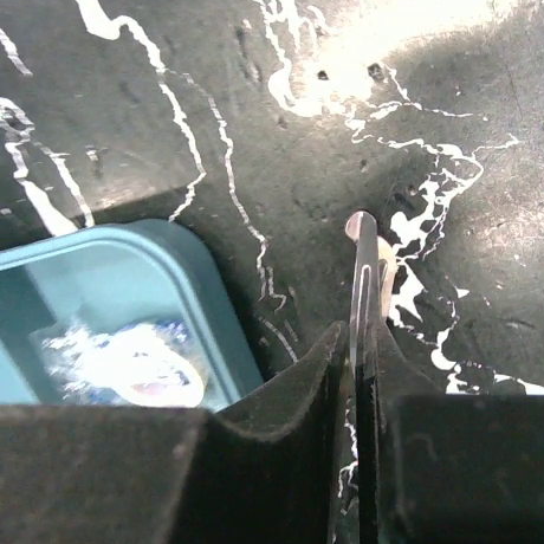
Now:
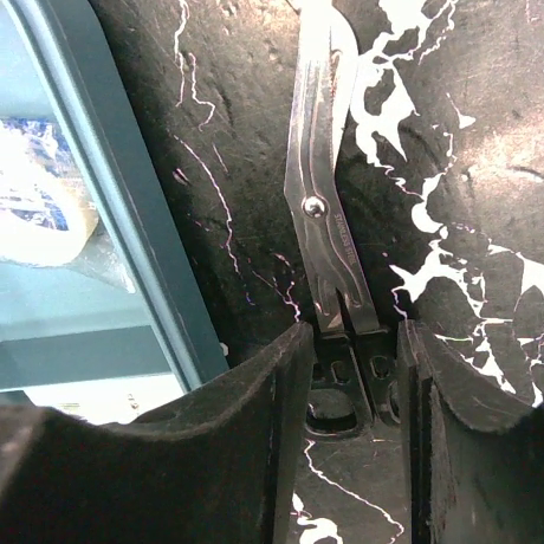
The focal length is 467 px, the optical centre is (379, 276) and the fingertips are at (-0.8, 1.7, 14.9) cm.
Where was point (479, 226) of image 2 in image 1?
[484, 362]
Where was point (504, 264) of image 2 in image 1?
[508, 387]
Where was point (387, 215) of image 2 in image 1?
[413, 359]
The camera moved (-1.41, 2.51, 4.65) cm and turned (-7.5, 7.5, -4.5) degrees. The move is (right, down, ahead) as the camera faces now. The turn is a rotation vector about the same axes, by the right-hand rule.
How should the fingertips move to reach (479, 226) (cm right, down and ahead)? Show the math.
In image 1: (484, 362)
Lens distortion: small
With the camera's turn undone = (484, 362) rotated by (7.5, -7.5, 4.5) degrees = (416, 304)
Parallax in y = 304 - 226 = 78 px
Pixels from centre = 304 - 276 = 28 px
Depth = (focal length × move down - pixels from centre × move ahead) / parallax = (467 × 2.51 - 28 × 4.65) / 78 = (1172.17 - 130.2) / 78 = 1041.97 / 78 = 13.4 cm
Right of the camera = (x - centre x) × depth / focal length = (479 - 379) × 13.4 / 467 = 2.9 cm
Down from the camera = (y - centre y) × depth / focal length = (226 - 276) × 13.4 / 467 = -1.4 cm
From the fingertips = (right, down, depth) - fingertips = (2.9, -1.4, 13.4) - (-0.8, 1.7, 14.9) = (3.7, -3.1, -1.5) cm
Would closing now pinch that exact spot? no
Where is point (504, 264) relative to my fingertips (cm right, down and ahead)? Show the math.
In image 1: (508, 387)
Lens distortion: small
With the camera's turn undone = (508, 387) rotated by (7.5, -7.5, 4.5) degrees = (436, 329)
Parallax in x = 436 - 504 = -68 px
Pixels from centre = 436 - 379 = 57 px
Depth = (focal length × move right - pixels from centre × move ahead) / parallax = (467 × (-1.41) - 57 × 4.65) / (-68) = (-658.47 - 265.05) / (-68) = -923.52 / (-68) = 13.6 cm
Right of the camera = (x - centre x) × depth / focal length = (504 - 379) × 13.6 / 467 = 3.6 cm
Down from the camera = (y - centre y) × depth / focal length = (264 - 276) × 13.6 / 467 = -0.3 cm
From the fingertips = (right, down, depth) - fingertips = (3.6, -0.3, 13.6) - (-0.8, 1.7, 14.9) = (4.4, -2.0, -1.3) cm
Would closing now pinch that exact spot? no
